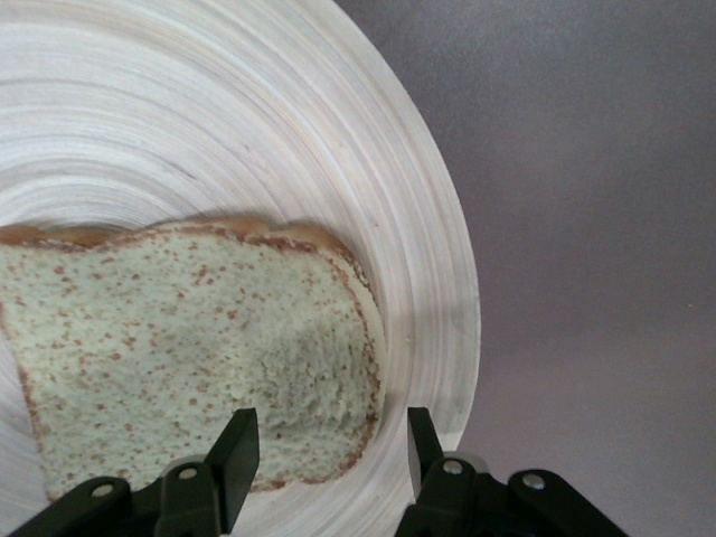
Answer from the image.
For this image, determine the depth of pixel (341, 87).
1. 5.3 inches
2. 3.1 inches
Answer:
1
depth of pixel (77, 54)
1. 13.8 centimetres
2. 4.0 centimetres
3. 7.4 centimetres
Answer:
1
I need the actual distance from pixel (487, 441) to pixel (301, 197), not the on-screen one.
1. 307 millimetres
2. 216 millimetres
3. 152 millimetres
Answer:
3
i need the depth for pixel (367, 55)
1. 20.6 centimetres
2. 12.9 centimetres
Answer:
2
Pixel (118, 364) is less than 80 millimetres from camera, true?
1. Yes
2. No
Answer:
2
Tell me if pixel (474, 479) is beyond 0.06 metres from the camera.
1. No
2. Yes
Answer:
2
